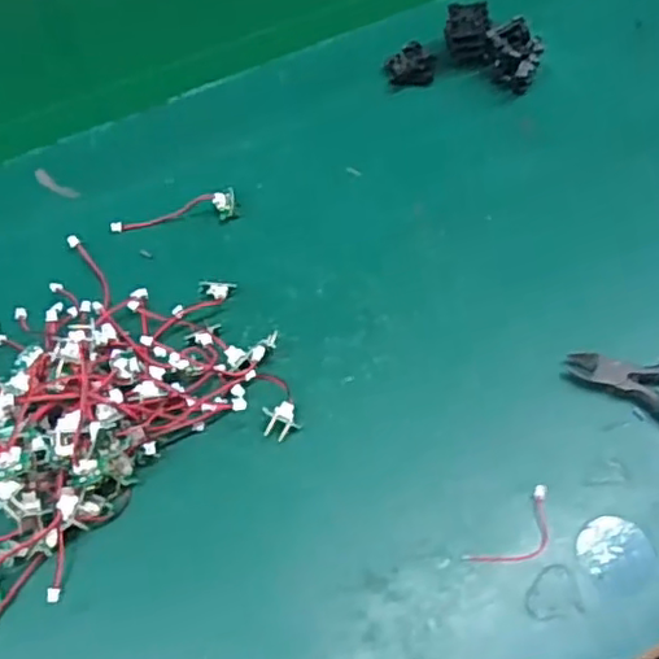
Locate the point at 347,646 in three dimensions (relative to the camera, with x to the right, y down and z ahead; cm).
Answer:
(0.6, 11.7, 26.8)

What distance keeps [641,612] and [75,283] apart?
0.926 ft

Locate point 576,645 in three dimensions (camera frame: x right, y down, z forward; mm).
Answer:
(91, 116, 265)

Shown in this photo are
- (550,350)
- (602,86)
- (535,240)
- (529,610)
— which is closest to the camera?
(529,610)

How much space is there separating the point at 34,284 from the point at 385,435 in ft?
0.596

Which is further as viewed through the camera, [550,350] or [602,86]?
[602,86]

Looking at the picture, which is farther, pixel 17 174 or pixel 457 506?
pixel 17 174

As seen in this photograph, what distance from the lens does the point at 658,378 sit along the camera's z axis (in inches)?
12.24

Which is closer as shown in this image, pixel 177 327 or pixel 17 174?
pixel 177 327

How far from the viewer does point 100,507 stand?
11.47 inches

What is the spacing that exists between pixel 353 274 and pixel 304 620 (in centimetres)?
16.0

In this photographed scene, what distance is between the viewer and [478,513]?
289mm

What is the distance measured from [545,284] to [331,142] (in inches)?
5.49

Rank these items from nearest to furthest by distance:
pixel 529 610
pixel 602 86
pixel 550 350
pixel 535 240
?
pixel 529 610 → pixel 550 350 → pixel 535 240 → pixel 602 86

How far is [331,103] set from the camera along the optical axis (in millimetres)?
413

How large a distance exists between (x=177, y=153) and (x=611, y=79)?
254mm

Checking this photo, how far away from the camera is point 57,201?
38.1 centimetres

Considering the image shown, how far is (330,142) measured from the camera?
39.9cm

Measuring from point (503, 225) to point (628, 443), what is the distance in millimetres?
125

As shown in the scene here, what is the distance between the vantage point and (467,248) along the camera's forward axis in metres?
0.360

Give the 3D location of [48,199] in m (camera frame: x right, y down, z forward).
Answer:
(-0.144, -0.067, 0.381)

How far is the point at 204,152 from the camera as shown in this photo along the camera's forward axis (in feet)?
1.307

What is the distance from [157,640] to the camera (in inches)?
10.63
